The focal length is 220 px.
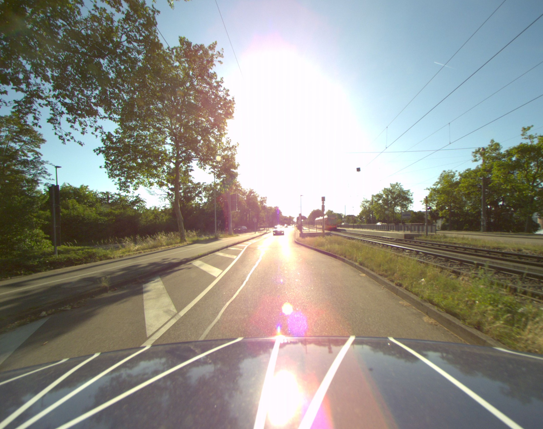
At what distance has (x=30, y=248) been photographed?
889cm

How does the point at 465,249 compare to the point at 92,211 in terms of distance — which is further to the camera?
the point at 92,211

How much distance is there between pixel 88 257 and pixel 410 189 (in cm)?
6678

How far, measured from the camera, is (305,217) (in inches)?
1784

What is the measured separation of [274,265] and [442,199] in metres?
40.0

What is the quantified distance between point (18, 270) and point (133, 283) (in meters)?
3.85

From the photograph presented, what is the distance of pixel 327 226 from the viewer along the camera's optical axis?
46.8 meters

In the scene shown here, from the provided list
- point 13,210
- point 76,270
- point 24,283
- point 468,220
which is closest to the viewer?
point 24,283

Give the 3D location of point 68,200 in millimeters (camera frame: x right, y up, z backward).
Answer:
(-29342, 1958, -32738)

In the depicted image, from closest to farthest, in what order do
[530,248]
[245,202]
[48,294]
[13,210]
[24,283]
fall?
[48,294]
[24,283]
[13,210]
[530,248]
[245,202]

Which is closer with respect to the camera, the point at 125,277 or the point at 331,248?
the point at 125,277

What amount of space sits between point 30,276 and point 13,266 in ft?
1.77

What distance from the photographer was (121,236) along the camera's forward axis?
31.4m

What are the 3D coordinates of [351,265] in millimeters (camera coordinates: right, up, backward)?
(2850, -1832, -7529)

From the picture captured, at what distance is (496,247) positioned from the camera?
1047cm

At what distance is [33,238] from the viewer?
777 centimetres

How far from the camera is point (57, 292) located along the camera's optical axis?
5755mm

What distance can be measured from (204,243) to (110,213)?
20.4 m

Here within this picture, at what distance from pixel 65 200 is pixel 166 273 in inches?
1292

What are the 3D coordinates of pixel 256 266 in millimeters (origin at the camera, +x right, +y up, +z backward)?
(-625, -2184, -8887)

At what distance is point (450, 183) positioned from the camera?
3458 centimetres

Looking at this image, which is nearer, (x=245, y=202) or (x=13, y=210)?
(x=13, y=210)

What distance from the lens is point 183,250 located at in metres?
14.8
